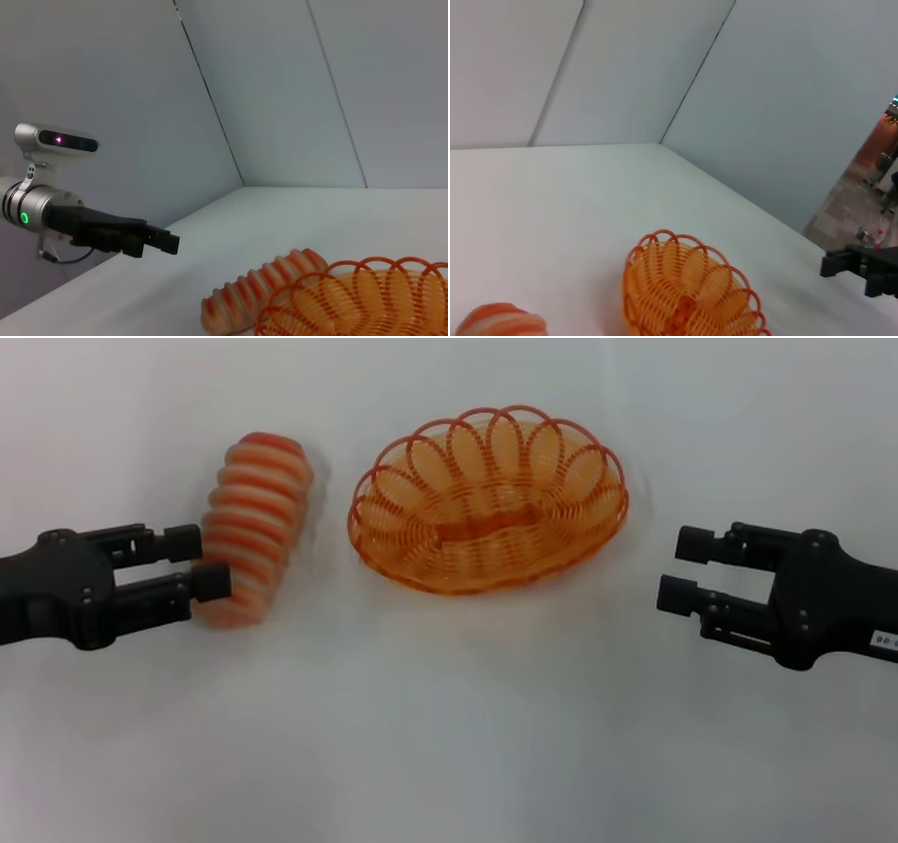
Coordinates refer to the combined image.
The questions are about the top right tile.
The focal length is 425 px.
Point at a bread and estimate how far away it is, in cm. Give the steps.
Location: (499, 321)
Edge pixels: (464, 319), (544, 319)
Size in pixels = 544 − 464 = 80 px
Real size ≈ 4.7 cm
Distance from the camera = focal length × real size / size in pixels = 425 × 4.7 / 80 = 25.0 cm
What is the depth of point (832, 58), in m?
0.825
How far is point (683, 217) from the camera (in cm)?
64.9
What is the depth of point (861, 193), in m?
5.257
